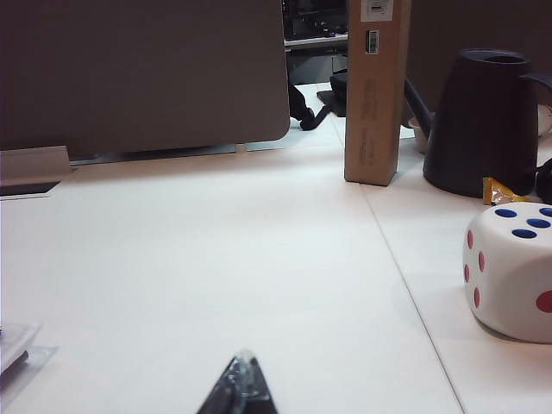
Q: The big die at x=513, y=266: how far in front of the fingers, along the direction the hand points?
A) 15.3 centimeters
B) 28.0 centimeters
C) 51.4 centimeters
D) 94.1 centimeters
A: A
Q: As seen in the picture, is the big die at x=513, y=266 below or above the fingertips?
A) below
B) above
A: B
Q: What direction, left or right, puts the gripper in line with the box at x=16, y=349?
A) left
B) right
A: A
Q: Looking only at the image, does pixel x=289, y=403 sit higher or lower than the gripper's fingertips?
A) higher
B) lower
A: B
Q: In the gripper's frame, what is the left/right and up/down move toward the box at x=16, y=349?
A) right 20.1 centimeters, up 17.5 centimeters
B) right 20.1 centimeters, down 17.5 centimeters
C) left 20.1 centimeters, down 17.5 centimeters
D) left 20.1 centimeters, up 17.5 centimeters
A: C
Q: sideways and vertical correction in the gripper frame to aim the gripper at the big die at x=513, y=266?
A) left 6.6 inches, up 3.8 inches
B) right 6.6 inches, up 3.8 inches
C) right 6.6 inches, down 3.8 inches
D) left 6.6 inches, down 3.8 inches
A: C
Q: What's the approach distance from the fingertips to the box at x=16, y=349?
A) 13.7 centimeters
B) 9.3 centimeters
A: A
